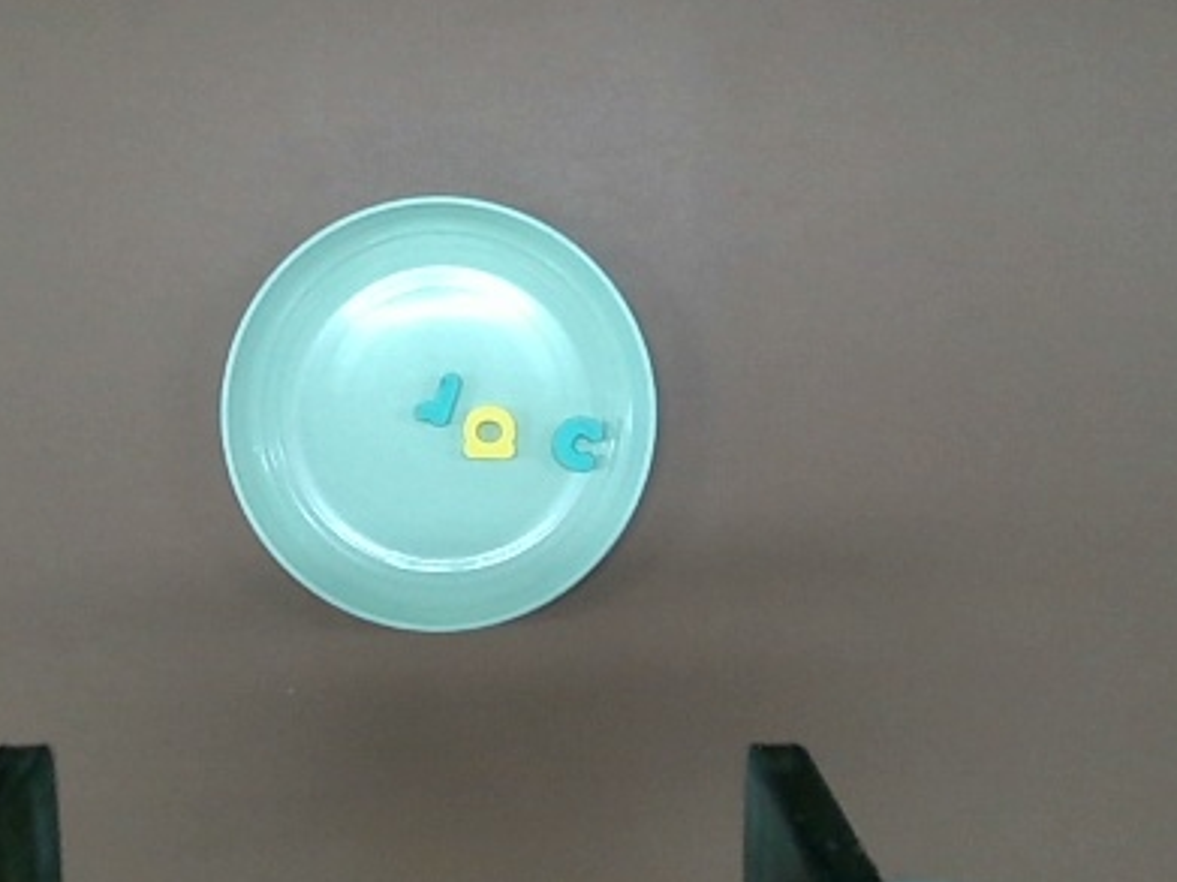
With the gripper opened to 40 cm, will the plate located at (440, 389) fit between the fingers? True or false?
True
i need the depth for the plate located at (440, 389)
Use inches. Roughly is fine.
21 in
